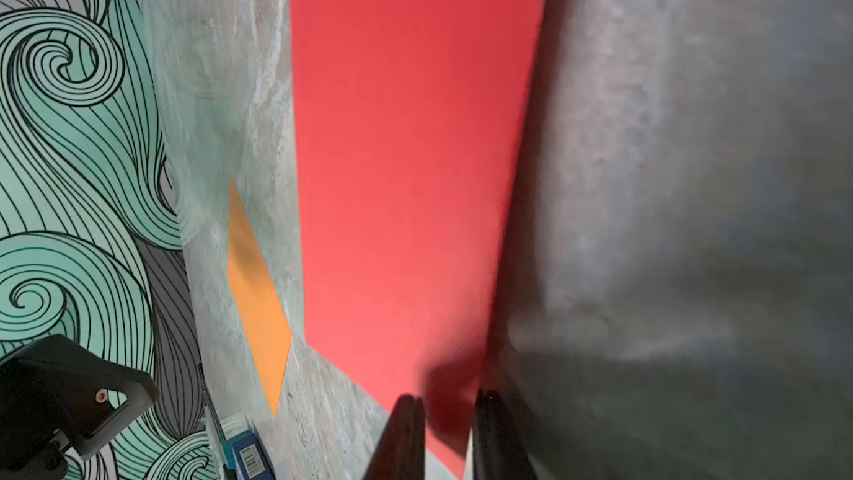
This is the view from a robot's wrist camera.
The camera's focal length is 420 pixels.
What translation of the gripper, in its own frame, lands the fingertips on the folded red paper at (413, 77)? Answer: left: 6 mm, up: 68 mm and forward: 25 mm
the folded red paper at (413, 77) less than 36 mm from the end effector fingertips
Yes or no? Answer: no
